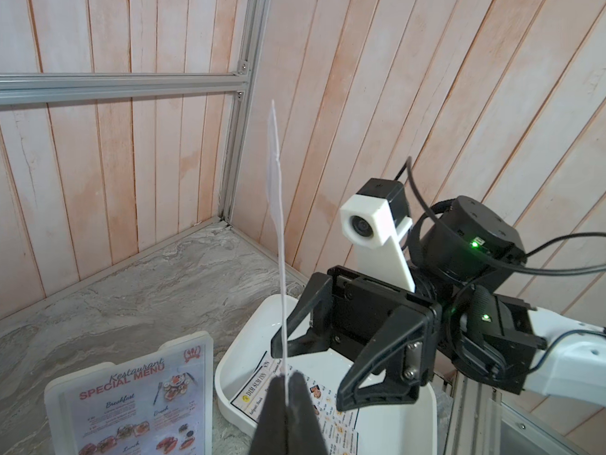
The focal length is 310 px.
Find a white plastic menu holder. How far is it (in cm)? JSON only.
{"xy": [128, 413], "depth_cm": 34.0}
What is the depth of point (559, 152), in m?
0.511
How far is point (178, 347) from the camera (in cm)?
35.2
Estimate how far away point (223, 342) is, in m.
0.601
